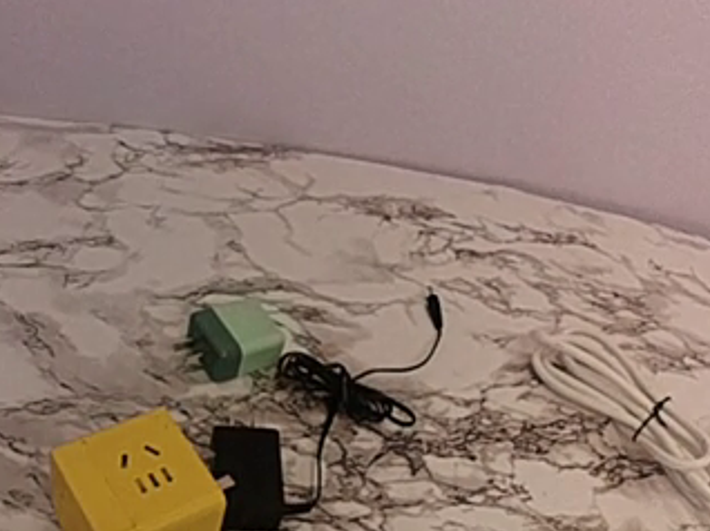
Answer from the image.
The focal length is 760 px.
Q1. To slide the green adapter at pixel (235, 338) toward the centre of the photo, which side of it should you push on, left or right?
A1. Left

Q2. Is it true that the yellow cube socket is anywhere but the left half of the image?
A2. No

Q3. If a printer prints this photo starting from its top edge, which of the green adapter or the yellow cube socket gets printed first?
A3. The green adapter

Q4. If x were measured leftward from the right edge, which of the green adapter and the image centre would have the higher x, the object or the centre?
A4. The object

Q5. If this image were a map with north pointing up, which of the green adapter or the yellow cube socket would lie further north?
A5. The green adapter

Q6. Would the yellow cube socket appear on the left or right if this photo were shown mirrored?
A6. Right

